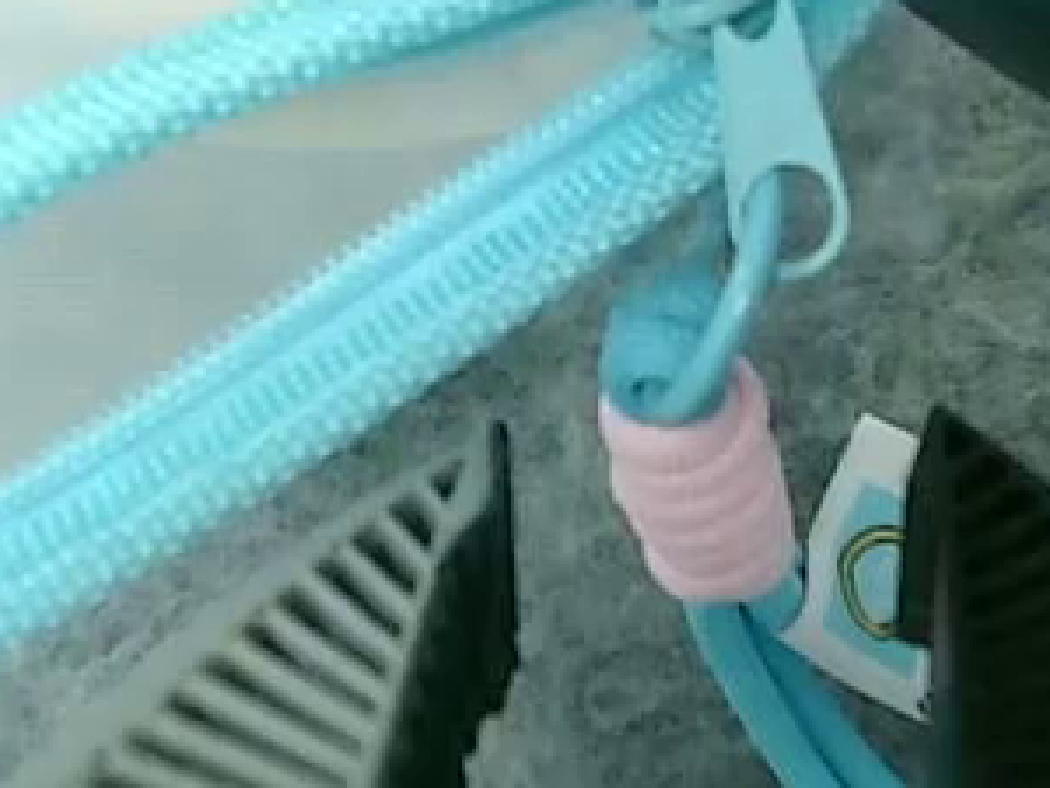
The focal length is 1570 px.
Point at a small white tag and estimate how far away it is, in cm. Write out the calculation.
Pixel: (841, 632)
Edge pixels: (854, 432), (854, 688)
Apparent size = 688 − 432 = 256 px
True size ≈ 3.3 cm
Distance from the camera = focal length × true size / apparent size = 1570 × 3.3 / 256 = 20.2 cm
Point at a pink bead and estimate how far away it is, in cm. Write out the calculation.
Pixel: (701, 492)
Edge pixels: (623, 508), (781, 473)
Apparent size = √((781 − 623)² + (508 − 473)²) = 162 px
True size ≈ 1.4 cm
Distance from the camera = focal length × true size / apparent size = 1570 × 1.4 / 162 = 13.6 cm
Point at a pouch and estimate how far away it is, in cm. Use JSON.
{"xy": [103, 124], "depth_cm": 9.7}
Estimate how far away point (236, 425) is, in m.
0.11
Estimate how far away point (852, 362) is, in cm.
21.6
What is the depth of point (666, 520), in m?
0.14
